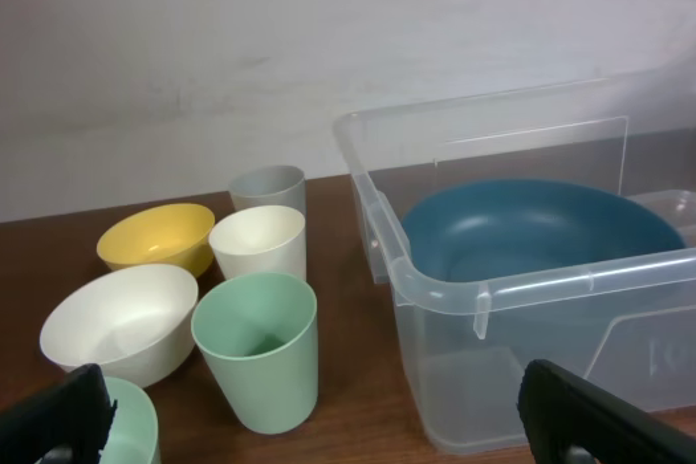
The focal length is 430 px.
Since the container near (631,318) won't move, the green cup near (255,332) must go to the right in the image to meet it.
The direction the blue bowl near (493,230) must move sideways to be horizontally centred in the image is left.
The container near (631,318) is the target; the vertical direction the blue bowl near (493,230) needs to travel in the image is down.
